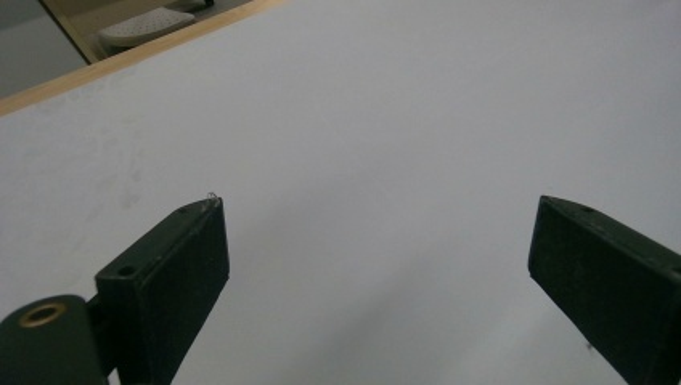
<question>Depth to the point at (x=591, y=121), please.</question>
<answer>21.5 cm.</answer>
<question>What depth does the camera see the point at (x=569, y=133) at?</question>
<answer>21.0 cm.</answer>
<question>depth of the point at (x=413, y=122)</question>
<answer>23.4 cm.</answer>
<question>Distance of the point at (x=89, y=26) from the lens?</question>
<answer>110.6 cm.</answer>
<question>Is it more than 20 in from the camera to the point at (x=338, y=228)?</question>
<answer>No.</answer>
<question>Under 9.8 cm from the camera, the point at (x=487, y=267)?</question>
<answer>No.</answer>
